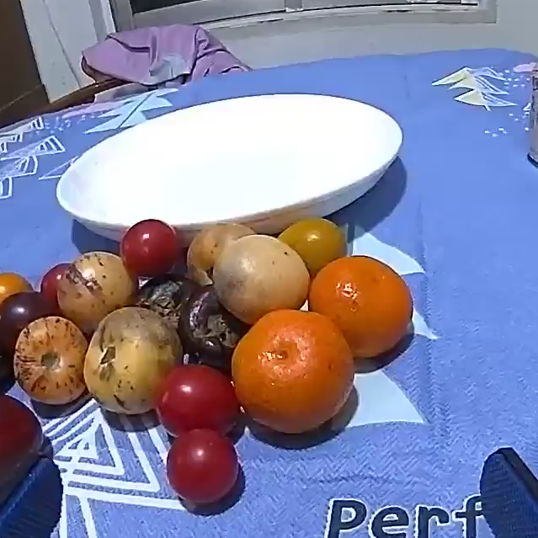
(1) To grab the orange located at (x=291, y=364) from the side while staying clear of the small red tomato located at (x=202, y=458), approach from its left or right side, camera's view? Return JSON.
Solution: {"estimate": "right"}
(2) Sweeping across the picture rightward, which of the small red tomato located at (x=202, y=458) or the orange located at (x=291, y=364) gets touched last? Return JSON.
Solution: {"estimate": "the orange"}
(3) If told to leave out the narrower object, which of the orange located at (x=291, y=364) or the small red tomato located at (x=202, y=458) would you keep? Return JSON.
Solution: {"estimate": "the orange"}
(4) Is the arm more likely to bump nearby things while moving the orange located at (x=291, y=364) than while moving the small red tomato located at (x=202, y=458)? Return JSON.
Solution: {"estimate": "yes"}
